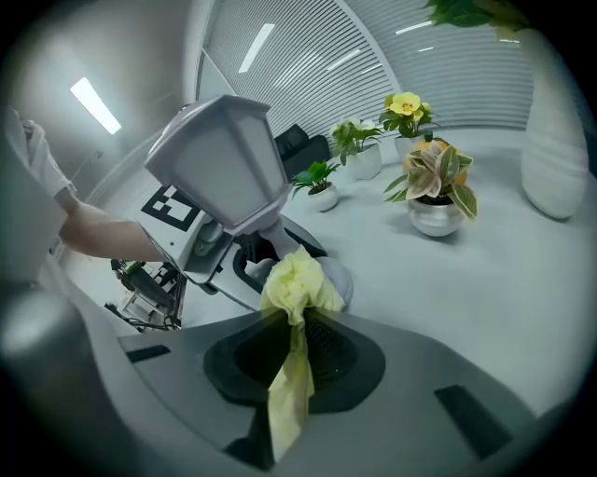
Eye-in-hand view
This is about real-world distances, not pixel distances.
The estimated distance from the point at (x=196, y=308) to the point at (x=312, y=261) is 29.7 cm.
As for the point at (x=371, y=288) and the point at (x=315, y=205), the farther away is the point at (x=315, y=205).
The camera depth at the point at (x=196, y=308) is 24.4 cm.
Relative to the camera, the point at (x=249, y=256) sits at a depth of 22.2 cm.
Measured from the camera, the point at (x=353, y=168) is 29.4 cm away.
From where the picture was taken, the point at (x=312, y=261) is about 10.5 cm away.
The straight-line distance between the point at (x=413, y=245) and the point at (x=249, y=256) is 22.6 cm.
